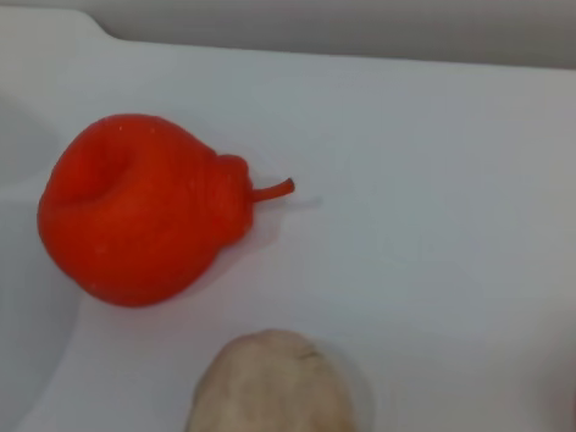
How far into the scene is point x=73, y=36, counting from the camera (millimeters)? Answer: ~463 millimeters
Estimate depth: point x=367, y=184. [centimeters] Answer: ~32.6 centimeters
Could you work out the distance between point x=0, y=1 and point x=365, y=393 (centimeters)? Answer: ~39.1 centimeters
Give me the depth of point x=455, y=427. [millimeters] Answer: ~251 millimeters
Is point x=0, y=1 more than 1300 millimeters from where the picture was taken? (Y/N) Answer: N
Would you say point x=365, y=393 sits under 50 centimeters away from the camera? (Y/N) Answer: Y
